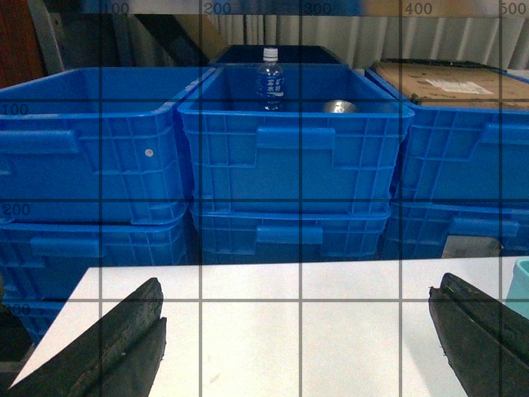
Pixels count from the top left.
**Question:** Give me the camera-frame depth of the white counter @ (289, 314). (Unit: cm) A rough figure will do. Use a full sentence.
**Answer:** The estimated depth of the white counter @ (289, 314) from the camera is 41 centimeters.

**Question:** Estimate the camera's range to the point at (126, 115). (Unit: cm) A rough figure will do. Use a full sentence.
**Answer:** The point at (126, 115) is at a depth of 39 centimeters.

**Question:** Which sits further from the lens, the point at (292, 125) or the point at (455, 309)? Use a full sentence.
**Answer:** Comparing the point at (292, 125) and the point at (455, 309), the more distant object is the point at (292, 125).

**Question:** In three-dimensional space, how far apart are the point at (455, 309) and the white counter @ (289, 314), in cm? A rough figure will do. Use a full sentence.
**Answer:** The actual distance between the point at (455, 309) and the white counter @ (289, 314) is close to 34 centimeters.

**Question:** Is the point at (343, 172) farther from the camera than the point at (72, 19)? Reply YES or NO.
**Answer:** NO

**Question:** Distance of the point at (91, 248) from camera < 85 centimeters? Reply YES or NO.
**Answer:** YES

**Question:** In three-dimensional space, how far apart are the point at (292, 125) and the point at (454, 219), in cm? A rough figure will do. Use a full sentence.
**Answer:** A straight line from the point at (292, 125) to the point at (454, 219) would be 32 centimeters long.

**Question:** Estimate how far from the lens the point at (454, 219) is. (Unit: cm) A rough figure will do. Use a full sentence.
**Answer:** The distance between the camera and the point at (454, 219) comes out to 54 centimeters.

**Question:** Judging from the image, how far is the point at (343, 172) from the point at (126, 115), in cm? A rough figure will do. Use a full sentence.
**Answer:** The distance separating the point at (343, 172) and the point at (126, 115) is roughly 29 centimeters.

